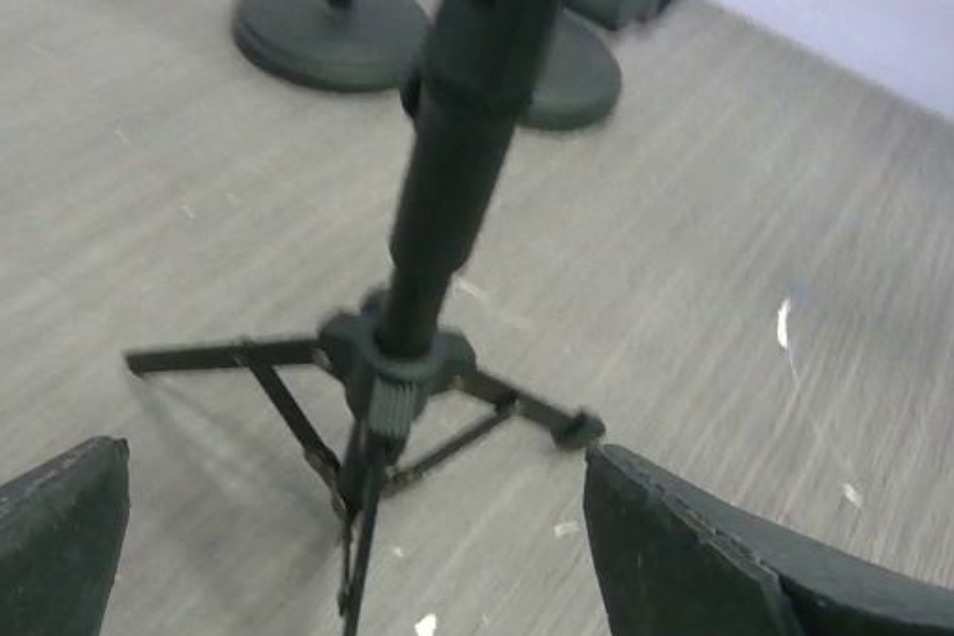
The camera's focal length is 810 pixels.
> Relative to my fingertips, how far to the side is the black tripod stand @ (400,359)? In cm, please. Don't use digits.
Right by one centimetre.
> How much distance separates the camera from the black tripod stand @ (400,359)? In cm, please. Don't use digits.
Twenty centimetres.
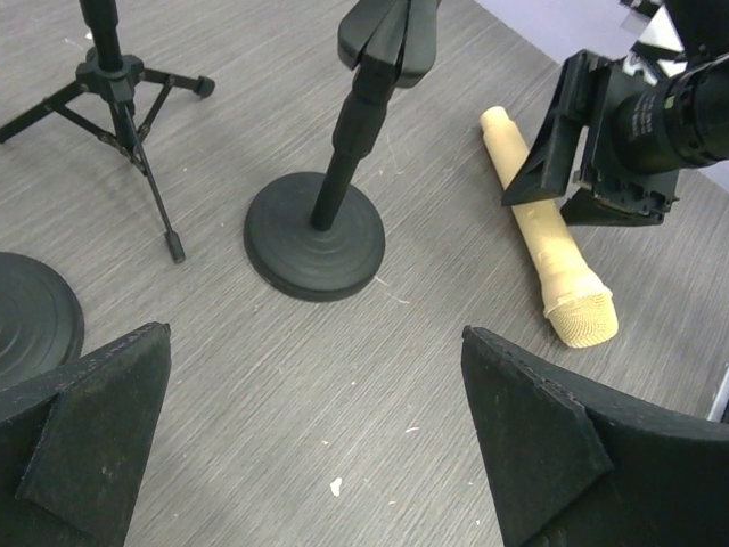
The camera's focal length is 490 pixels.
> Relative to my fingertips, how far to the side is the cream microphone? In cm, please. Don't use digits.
Right by nineteen centimetres.
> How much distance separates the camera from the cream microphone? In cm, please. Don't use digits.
Thirty-six centimetres.
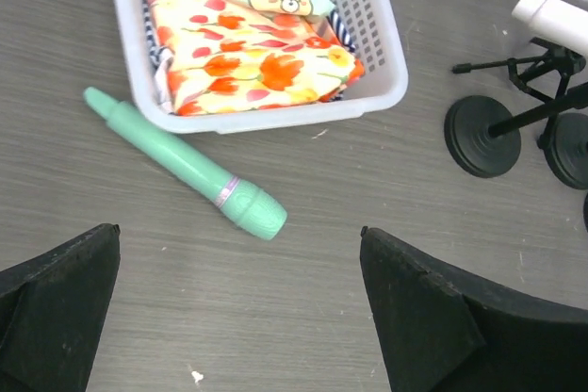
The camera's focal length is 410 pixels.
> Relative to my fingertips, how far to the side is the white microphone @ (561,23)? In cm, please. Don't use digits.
Right by thirty centimetres.
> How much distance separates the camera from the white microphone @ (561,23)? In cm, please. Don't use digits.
Thirty-seven centimetres.
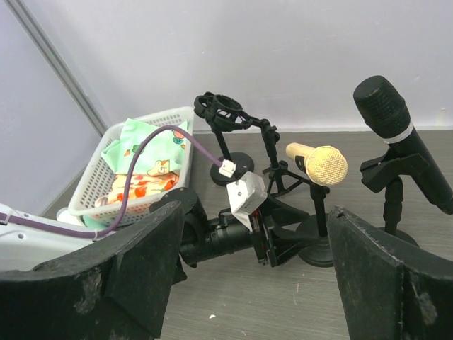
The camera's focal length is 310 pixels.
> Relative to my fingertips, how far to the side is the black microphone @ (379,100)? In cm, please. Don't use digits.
Right by twelve centimetres.
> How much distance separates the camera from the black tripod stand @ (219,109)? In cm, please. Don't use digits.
Forty-nine centimetres.
